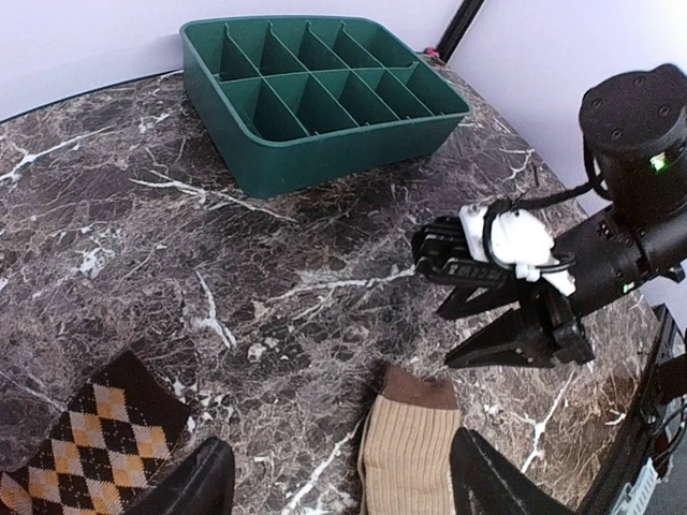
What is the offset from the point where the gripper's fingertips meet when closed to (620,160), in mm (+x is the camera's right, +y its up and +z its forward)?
(124, 95, 34)

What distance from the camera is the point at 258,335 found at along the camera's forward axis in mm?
282

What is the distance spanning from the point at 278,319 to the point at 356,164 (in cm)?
18.6

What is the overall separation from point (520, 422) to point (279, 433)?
0.234m

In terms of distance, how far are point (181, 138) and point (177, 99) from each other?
0.075 m

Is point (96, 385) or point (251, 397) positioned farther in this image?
point (251, 397)

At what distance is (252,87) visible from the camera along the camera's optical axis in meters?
0.348

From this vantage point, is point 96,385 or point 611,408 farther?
point 611,408

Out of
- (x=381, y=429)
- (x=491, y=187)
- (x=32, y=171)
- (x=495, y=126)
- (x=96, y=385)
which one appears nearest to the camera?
(x=96, y=385)

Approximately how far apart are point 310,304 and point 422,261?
5.66 inches

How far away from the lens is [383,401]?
266mm

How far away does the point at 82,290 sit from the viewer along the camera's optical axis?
250 millimetres

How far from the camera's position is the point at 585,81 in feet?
1.718

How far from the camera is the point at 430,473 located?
252 millimetres

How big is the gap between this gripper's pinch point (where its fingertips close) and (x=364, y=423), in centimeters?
19.6

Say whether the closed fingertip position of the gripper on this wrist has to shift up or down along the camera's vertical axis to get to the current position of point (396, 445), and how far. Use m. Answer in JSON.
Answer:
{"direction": "down", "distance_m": 0.090}

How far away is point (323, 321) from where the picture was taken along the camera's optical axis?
0.305 meters

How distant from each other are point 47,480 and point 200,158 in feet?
1.053

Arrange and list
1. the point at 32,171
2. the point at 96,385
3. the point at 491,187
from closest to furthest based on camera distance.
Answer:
1. the point at 96,385
2. the point at 32,171
3. the point at 491,187

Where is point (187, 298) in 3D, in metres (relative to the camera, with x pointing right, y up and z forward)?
(-0.118, -0.032, 0.278)

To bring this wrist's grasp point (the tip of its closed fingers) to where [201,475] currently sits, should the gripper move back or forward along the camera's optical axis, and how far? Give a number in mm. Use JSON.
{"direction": "back", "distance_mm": 23}

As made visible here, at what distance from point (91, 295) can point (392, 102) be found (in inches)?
15.87

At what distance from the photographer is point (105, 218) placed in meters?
0.287

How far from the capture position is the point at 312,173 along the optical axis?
347 millimetres

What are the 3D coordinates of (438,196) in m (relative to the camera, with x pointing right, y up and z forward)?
(0.126, 0.076, 0.433)

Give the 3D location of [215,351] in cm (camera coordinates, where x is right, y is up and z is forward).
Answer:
(-9.1, -7.0, 26.4)
